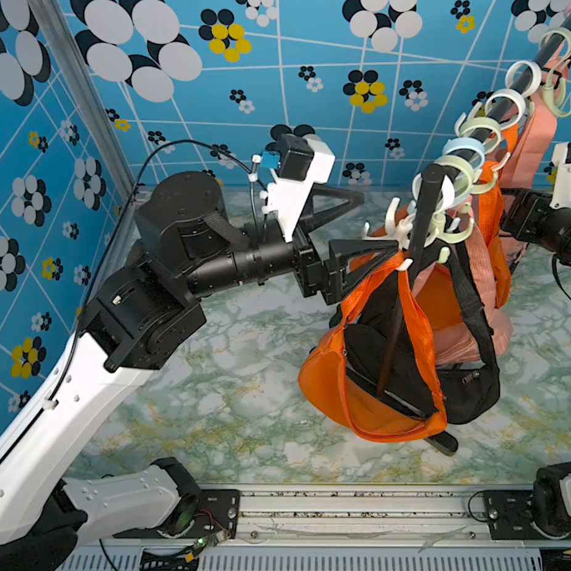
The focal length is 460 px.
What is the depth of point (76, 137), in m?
1.024
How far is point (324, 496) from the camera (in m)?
0.787
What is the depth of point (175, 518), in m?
0.654
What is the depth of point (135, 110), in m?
1.083
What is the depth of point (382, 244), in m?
0.432
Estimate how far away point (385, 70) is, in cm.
101.5
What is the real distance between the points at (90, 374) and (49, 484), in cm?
10.6
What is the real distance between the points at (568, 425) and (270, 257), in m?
0.736
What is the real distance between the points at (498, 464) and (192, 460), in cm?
54.1
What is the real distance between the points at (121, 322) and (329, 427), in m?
0.569
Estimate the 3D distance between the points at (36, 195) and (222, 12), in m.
0.512
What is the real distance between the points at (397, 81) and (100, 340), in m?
0.857
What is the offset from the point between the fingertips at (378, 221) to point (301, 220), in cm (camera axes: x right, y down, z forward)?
-8.0, 0.0, -3.6
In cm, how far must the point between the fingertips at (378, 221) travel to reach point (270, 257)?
12.4
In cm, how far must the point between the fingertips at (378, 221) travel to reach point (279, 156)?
14.0
